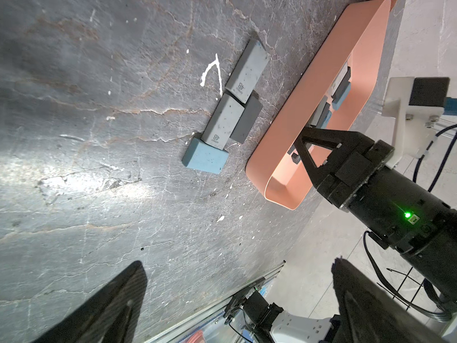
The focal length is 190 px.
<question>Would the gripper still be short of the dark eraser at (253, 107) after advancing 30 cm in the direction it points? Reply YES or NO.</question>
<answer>NO</answer>
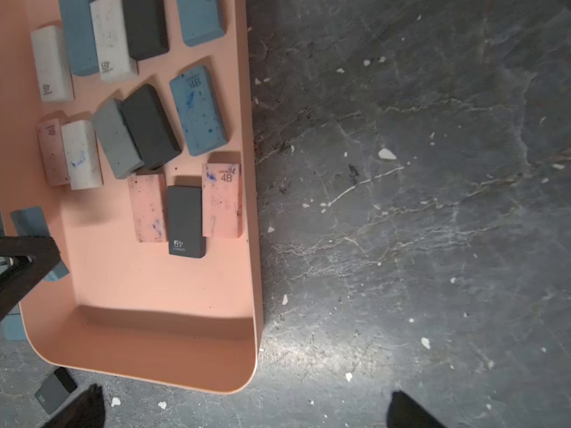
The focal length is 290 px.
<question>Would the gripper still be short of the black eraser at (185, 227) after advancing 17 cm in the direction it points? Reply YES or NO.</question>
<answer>NO</answer>
